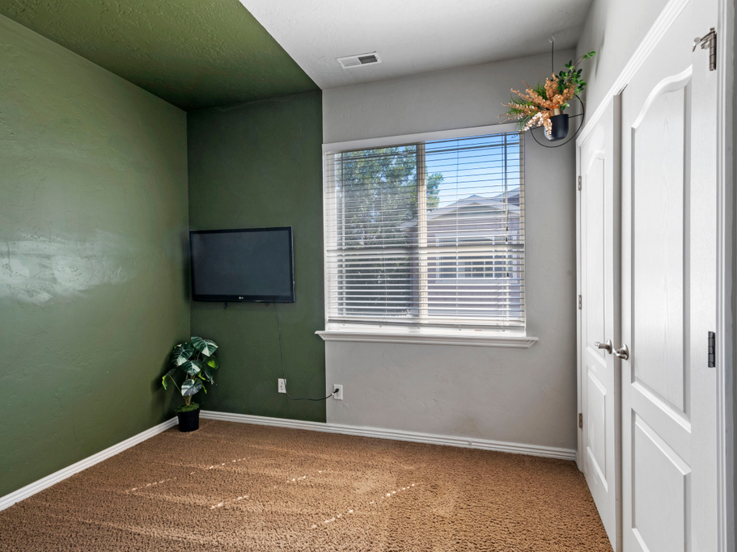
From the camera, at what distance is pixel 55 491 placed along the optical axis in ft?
7.84

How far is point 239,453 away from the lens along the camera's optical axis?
2.86m

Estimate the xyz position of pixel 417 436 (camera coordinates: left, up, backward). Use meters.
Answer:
(-0.36, -1.17, -3.01)

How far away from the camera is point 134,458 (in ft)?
9.21

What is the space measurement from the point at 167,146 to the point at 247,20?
147 cm

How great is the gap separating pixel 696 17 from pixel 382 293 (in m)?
2.35

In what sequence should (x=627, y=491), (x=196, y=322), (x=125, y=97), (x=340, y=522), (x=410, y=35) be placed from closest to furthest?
1. (x=627, y=491)
2. (x=340, y=522)
3. (x=410, y=35)
4. (x=125, y=97)
5. (x=196, y=322)

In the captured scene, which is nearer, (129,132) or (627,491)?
(627,491)

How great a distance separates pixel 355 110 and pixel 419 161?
65cm

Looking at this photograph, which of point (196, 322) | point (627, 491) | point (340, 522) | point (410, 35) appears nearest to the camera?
point (627, 491)

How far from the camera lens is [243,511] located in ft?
7.08

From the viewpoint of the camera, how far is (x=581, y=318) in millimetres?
2487

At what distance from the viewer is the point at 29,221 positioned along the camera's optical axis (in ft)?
7.77

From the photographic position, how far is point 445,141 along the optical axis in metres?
2.94

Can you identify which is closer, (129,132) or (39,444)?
(39,444)

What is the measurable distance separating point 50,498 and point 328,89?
3196 mm

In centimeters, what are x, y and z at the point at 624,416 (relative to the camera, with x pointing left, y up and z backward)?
(-104, -57, -168)

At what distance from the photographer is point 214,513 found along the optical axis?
7.04ft

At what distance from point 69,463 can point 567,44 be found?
408 cm

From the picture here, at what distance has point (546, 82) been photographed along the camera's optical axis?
232 cm

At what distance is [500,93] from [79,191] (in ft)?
9.33

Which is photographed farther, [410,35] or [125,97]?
[125,97]

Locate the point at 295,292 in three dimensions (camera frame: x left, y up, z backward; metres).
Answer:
(0.58, -0.13, -3.31)
